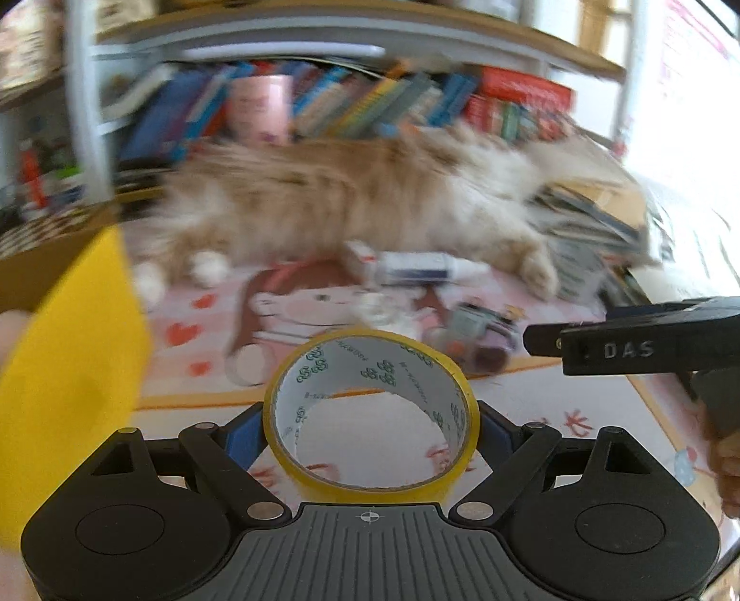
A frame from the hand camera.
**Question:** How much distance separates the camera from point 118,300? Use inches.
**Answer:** roughly 8.2 inches

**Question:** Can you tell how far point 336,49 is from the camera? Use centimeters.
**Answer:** roughly 45.5 centimeters

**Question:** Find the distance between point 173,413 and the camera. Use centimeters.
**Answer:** roughly 21.8 centimeters

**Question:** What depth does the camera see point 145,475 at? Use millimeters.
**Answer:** roughly 61 millimeters

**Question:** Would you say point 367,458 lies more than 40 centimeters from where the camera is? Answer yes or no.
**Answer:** no

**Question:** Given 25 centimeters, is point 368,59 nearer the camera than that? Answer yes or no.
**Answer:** no

